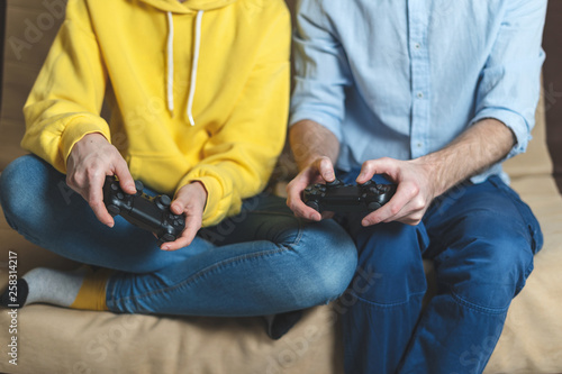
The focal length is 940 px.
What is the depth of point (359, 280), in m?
1.72
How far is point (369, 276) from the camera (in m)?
1.70
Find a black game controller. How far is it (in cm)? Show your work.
Pixel: (347, 197)
Endpoints: (302, 198), (393, 193)
Apparent size = √((393 − 302)² + (198 − 193)²) = 91 px
Physical size ≈ 15.4 cm
Depth = focal length × physical size ÷ apparent size = 940 × 15.4 ÷ 91 = 159.1 cm
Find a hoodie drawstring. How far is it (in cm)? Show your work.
Pixel: (192, 65)
Endpoints: (191, 125), (199, 10)
Apparent size = √((199 − 191)² + (125 − 10)²) = 115 px
Physical size ≈ 22.5 cm
Depth = focal length × physical size ÷ apparent size = 940 × 22.5 ÷ 115 = 183.9 cm
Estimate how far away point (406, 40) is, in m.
1.87
